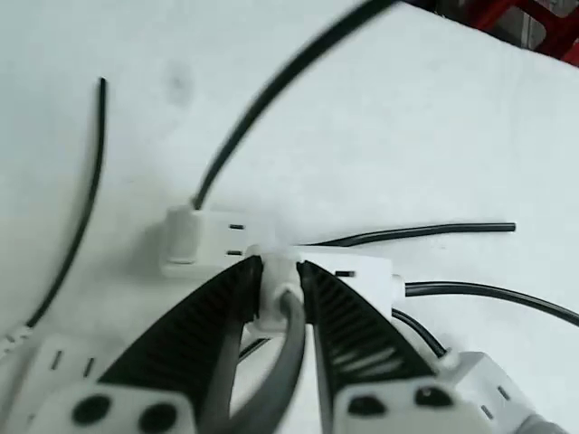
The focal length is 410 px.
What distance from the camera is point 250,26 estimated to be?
252 mm

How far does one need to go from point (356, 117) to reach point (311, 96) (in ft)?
0.10

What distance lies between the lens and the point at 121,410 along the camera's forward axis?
73 mm

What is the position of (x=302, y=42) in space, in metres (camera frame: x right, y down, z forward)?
(0.011, -0.105, 0.257)

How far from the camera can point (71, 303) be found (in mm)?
181

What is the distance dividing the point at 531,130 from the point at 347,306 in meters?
0.24

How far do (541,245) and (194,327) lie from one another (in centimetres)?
22.8

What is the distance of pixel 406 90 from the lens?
0.26m

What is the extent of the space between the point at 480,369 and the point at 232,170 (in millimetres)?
156

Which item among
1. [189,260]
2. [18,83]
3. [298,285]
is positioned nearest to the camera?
[298,285]

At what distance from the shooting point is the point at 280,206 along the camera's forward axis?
215 millimetres

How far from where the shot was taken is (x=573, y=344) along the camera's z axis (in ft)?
0.75

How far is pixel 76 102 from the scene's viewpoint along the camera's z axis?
21.4 centimetres

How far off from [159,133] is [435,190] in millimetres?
158

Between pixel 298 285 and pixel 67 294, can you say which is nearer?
pixel 298 285

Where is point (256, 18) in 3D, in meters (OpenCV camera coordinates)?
(-0.017, -0.119, 0.255)

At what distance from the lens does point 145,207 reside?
0.660 ft

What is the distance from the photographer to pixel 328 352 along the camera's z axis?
9.1 cm

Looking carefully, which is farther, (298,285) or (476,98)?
(476,98)

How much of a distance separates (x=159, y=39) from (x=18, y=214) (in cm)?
12.1

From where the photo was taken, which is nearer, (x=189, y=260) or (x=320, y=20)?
(x=189, y=260)

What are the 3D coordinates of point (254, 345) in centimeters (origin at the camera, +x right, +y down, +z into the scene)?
(-1.4, 6.1, 18.7)

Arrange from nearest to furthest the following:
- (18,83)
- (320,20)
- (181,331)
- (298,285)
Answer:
(181,331) < (298,285) < (18,83) < (320,20)
